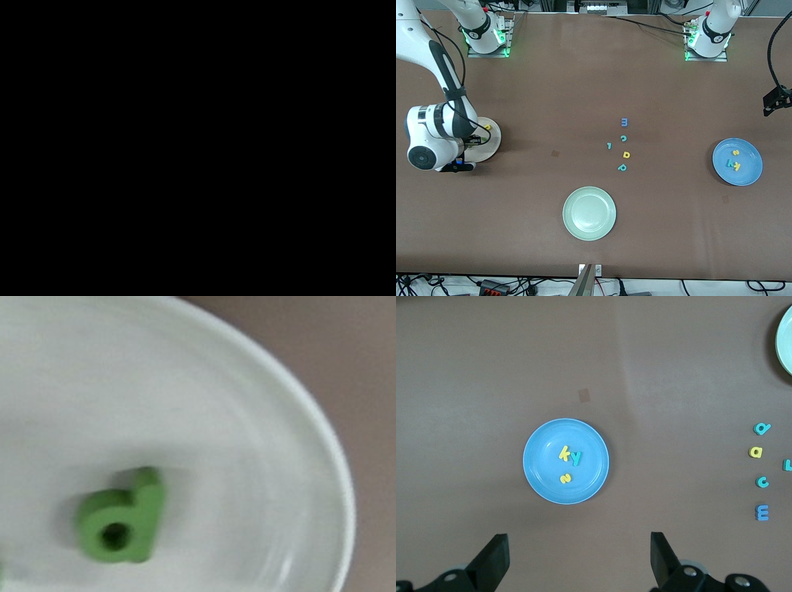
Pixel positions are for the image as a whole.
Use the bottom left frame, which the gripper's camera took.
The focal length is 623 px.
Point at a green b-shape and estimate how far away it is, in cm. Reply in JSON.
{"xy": [122, 517], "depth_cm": 18.5}
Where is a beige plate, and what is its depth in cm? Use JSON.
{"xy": [241, 396], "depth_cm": 16.5}
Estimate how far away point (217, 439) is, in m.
0.18
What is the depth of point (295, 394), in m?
0.15
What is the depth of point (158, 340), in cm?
15.5
